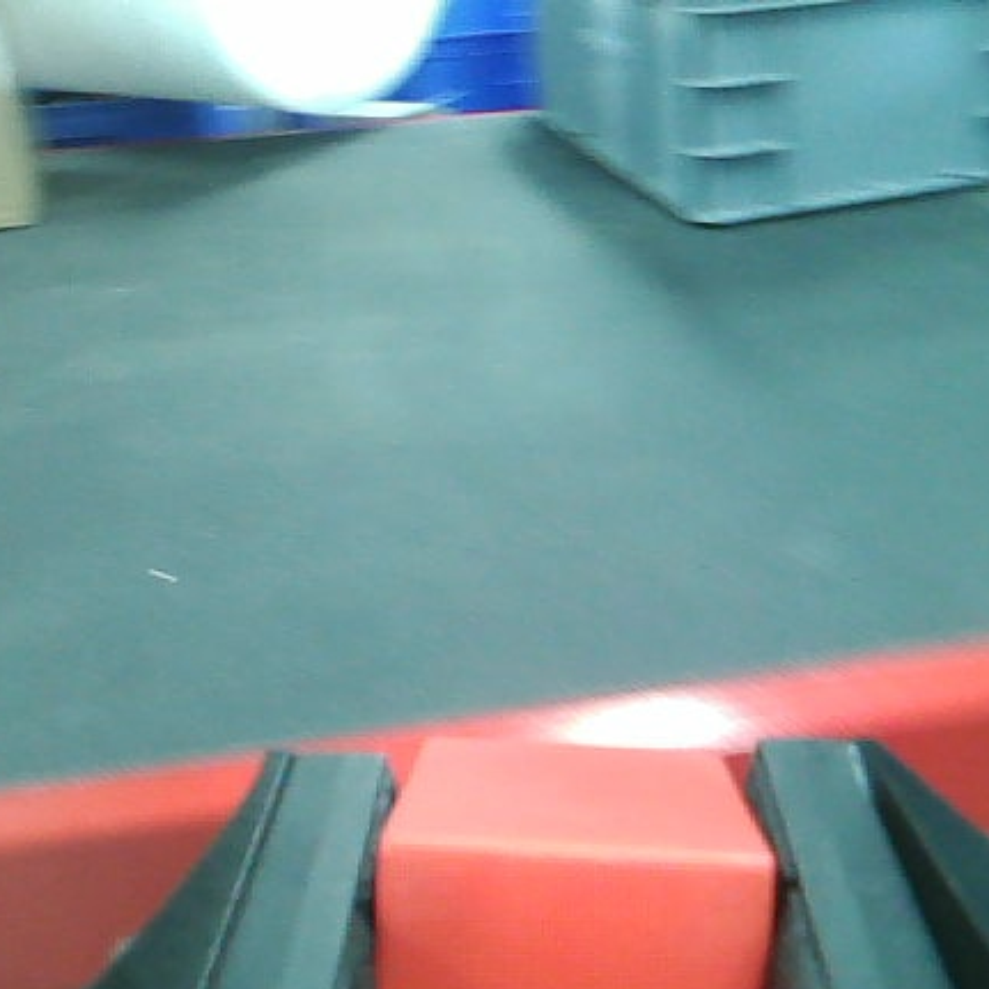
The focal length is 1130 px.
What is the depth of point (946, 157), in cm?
117.4
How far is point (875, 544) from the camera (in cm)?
65.5
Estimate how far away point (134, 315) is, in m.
1.02
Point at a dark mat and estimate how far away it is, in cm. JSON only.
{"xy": [510, 411], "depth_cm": 81.9}
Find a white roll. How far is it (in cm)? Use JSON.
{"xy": [235, 35], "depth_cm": 134.5}
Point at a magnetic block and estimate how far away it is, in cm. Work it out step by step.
Pixel: (577, 974)
Opposite edges: (376, 919), (771, 924)
Span in the image = √((771 − 376)² + (924 − 919)²) = 395 px
Real span ≈ 3.2 cm
Distance = focal length × real span ÷ span in the image = 1130 × 3.2 ÷ 395 = 9.2 cm
